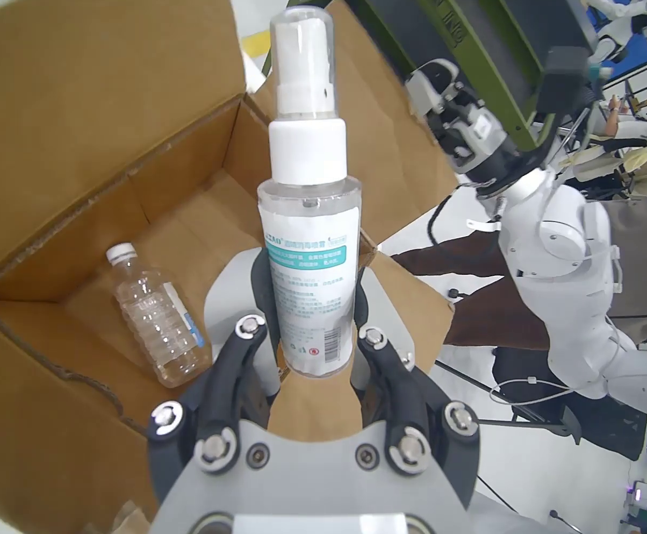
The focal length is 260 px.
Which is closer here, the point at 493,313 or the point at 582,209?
the point at 582,209

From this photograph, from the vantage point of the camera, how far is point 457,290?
1621 millimetres

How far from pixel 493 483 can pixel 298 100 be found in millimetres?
2474

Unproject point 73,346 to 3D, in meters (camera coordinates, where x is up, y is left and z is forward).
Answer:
(-0.076, 0.242, 0.225)

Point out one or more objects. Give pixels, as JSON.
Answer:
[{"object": "clear water bottle", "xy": [157, 322]}]

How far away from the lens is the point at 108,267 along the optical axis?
314 millimetres

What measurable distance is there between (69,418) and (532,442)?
9.093 feet

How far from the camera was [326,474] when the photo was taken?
0.176ft

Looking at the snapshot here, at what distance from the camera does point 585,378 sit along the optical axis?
0.396 meters

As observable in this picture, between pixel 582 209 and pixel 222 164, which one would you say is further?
pixel 222 164

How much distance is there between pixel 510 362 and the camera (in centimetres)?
109.0

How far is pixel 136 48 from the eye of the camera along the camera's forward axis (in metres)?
0.172

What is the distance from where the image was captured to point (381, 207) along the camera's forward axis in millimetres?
314

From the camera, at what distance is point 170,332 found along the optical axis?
0.297 metres

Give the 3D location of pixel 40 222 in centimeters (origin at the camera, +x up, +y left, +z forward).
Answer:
(3.5, 21.6, 17.5)

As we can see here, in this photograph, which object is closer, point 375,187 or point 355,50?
point 355,50

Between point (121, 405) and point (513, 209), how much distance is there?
43.8 cm

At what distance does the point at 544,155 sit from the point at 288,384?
13.68 inches
